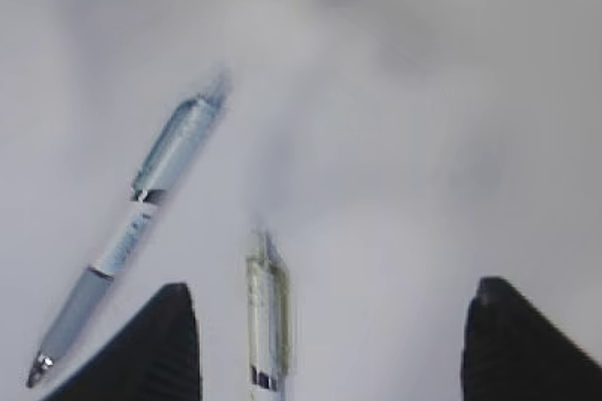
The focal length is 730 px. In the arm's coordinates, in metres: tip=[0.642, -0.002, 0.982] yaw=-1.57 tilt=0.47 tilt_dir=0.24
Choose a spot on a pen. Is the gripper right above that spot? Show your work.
Pen: pixel (191, 122)
Where the gripper would land: (370, 221)
Error right in the image ≈ -0.075 m
Error up in the image ≈ 0.042 m
Image right, in the arm's axes = (cos(yaw), sin(yaw)) = (cos(-1.57), sin(-1.57)) = (0.001, -1.000)
Image up, in the arm's axes = (-sin(yaw), cos(yaw)) = (1.000, 0.001)
Move = error right × image right + error up × image up = -0.075 × (0.001, -1.000) + 0.042 × (1.000, 0.001) = (0.042, 0.075) m
Goal = tip + move = (0.642, -0.002) + (0.042, 0.075) = (0.684, 0.073) m
Length of the move = √(0.042² + 0.075²) = 0.086 m
Lined up (within 0.02 m)? 0.086 ≥ 0.02, so no
